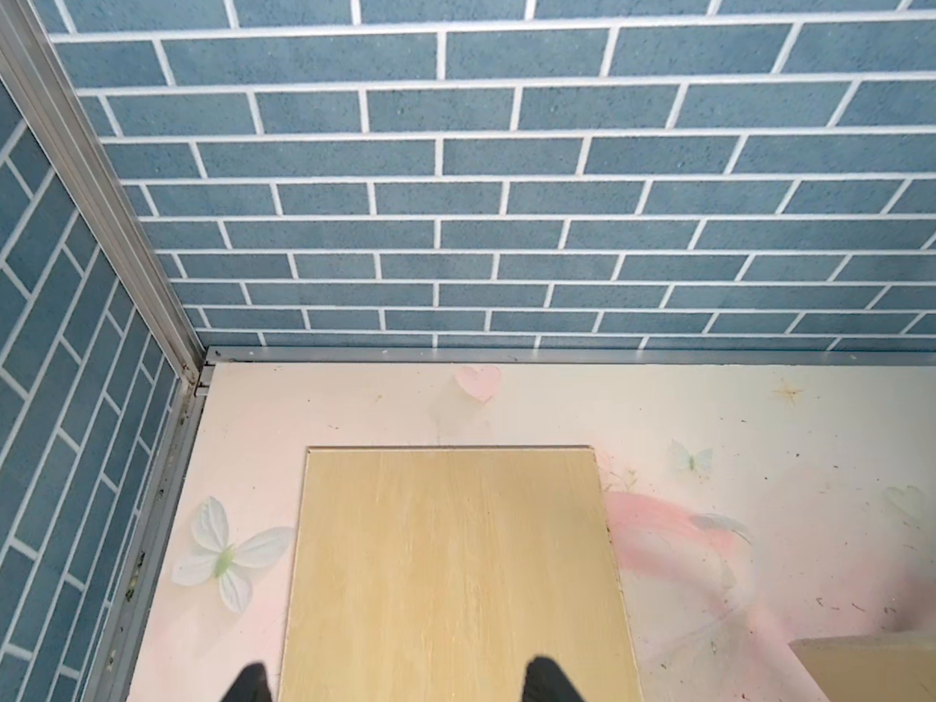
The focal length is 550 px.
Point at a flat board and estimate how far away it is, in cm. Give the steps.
Pixel: (445, 595)
Edge pixels: (285, 629), (628, 629)
Size in pixels = 628 − 285 = 343 px
Physical size ≈ 30.1 cm
Distance = focal length × physical size ÷ size in pixels = 550 × 30.1 ÷ 343 = 48.3 cm
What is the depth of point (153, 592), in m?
0.52
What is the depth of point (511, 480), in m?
0.56
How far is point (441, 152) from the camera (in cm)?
47.3
